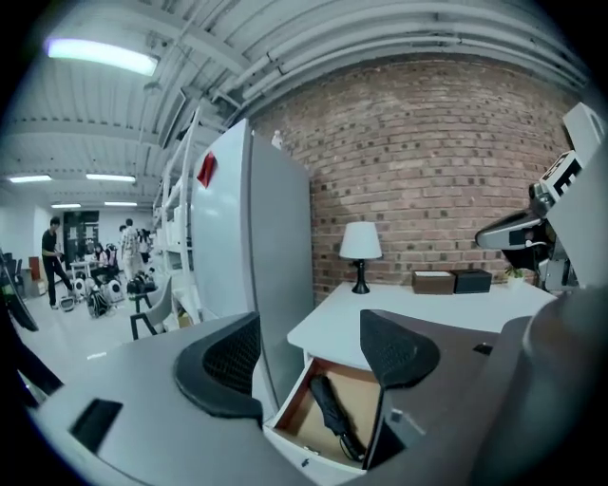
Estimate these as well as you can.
**what's the gap in depth from the surface at column 232, row 202 to the surface at column 270, row 156**
about 103 mm

**whats closer to the camera the surface at column 246, row 179 or the surface at column 412, row 227**
the surface at column 246, row 179

**What's the distance to the surface at column 429, row 228 from the camera position?**
about 634 mm

**camera to the surface at column 284, row 338 distance pls**
about 643 mm

**Is the surface at column 360, row 126 in excess of 400 mm from the lens? Reply YES or NO.**
YES

**How far is the surface at column 270, row 156 to the surface at column 232, row 202?**
about 285 mm

